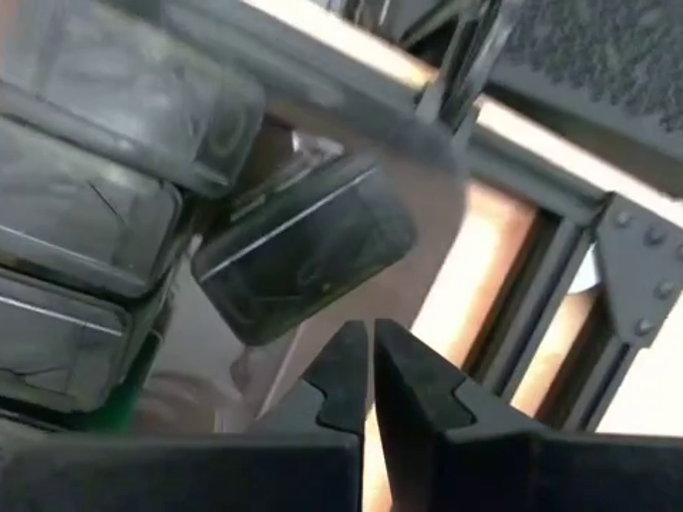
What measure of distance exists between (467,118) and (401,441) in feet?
0.46

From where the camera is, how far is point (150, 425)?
206 millimetres

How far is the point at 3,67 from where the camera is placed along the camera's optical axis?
0.10m

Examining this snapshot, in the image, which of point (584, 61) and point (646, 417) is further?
point (584, 61)

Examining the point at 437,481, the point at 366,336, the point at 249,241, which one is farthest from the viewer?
the point at 249,241

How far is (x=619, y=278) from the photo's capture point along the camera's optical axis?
0.710 feet

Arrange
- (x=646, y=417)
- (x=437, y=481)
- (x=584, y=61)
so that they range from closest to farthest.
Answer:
1. (x=437, y=481)
2. (x=646, y=417)
3. (x=584, y=61)

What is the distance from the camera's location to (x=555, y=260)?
0.707 feet

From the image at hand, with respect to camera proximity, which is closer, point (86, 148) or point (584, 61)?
point (86, 148)

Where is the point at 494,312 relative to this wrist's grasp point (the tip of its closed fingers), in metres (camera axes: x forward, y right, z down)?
(0.121, 0.069, 0.009)

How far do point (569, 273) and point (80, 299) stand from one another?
0.20 m

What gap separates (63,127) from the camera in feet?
0.34

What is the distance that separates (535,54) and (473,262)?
0.38 metres

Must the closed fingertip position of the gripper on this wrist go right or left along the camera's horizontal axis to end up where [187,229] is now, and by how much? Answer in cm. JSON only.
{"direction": "left", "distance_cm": 4.7}

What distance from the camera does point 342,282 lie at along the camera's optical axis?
4.98 inches

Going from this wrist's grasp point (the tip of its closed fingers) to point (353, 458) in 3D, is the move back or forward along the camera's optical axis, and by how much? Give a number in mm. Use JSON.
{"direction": "back", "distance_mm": 73}

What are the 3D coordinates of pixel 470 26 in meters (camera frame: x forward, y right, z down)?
(0.180, 0.050, -0.089)

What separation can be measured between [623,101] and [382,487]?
1.672ft

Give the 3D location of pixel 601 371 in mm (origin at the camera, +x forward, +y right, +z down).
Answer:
(234, 129, 58)

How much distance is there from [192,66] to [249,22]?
0.236 ft

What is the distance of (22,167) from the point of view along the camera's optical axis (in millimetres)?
103

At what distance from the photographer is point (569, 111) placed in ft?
1.70

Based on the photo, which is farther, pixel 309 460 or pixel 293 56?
pixel 293 56

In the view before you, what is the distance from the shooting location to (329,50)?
0.17 m

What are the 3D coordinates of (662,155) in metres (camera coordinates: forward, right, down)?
(0.563, 0.383, -0.120)

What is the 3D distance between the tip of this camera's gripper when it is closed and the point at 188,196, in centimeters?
5.6
